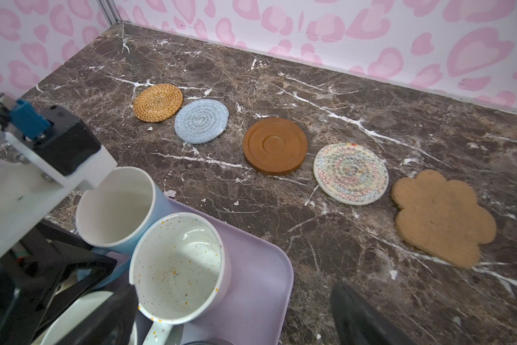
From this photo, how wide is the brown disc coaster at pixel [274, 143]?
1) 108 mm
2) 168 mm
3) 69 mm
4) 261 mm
1
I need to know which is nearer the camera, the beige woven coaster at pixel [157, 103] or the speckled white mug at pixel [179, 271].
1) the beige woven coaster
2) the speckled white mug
2
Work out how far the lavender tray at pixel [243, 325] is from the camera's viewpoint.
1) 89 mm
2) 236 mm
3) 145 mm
2
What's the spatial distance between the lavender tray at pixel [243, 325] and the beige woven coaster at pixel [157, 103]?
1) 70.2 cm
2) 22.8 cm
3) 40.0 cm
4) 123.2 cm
3
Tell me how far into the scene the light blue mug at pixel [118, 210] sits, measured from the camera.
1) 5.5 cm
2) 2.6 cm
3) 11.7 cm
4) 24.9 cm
4
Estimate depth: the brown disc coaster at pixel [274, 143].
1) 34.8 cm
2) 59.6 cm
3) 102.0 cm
1
